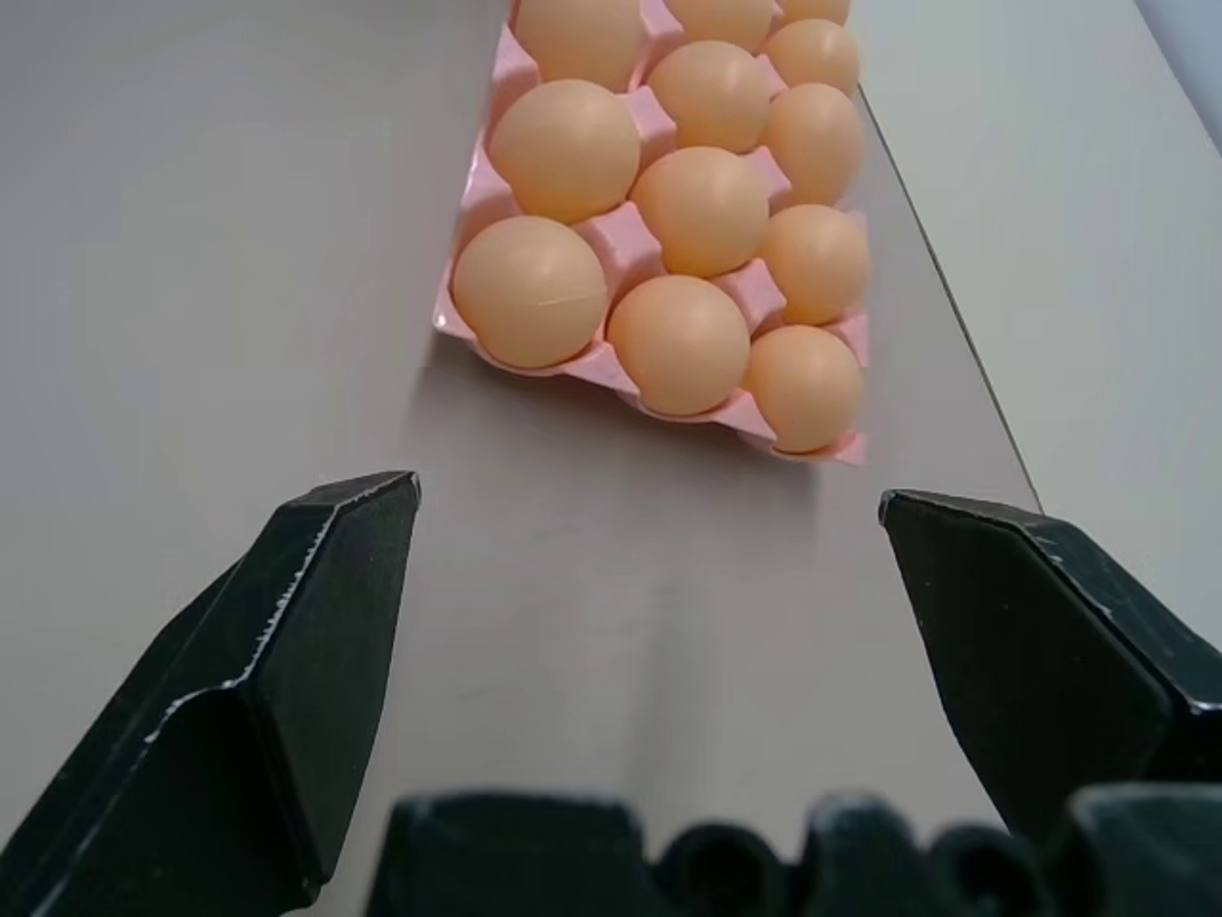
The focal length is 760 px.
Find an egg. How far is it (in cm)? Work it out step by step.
Position in the image: (527, 285)
Endpoints: (476, 237), (585, 347)
Apparent size = sqrt((585 - 476)**2 + (347 - 237)**2) = 155 px
True size ~ 4.0 cm
Depth = focal length * true size / apparent size = 760 * 4.0 / 155 = 19.6 cm
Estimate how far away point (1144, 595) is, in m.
0.07
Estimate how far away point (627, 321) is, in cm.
20.6
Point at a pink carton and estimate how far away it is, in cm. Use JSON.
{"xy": [631, 253], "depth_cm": 21.4}
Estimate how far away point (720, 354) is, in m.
0.20
